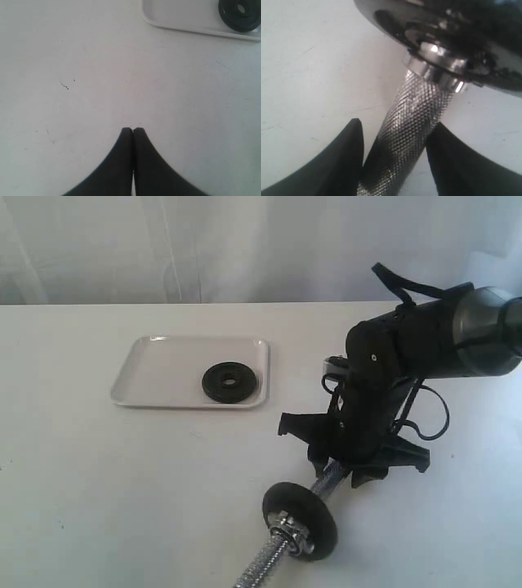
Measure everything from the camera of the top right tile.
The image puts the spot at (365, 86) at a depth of fourteen centimetres.
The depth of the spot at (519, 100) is thirteen centimetres.
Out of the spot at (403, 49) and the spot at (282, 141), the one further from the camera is the spot at (282, 141).
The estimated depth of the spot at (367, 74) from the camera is fourteen centimetres.
